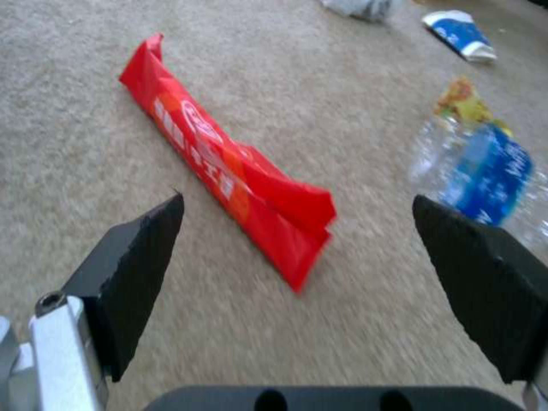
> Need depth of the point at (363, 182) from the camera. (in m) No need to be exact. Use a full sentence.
The camera is separated from the point at (363, 182) by 0.27 m.
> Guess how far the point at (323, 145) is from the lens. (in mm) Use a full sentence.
From where the picture was taken, the point at (323, 145) is about 284 mm away.
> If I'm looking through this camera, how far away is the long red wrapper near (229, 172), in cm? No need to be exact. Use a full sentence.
In camera coordinates, the long red wrapper near (229, 172) has a depth of 20 cm.
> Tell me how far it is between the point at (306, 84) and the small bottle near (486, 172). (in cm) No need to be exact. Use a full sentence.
Measured point to point, the point at (306, 84) and the small bottle near (486, 172) are 20 cm apart.
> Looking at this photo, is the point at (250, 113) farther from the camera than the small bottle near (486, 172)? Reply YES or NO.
YES
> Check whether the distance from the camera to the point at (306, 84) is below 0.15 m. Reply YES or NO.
NO
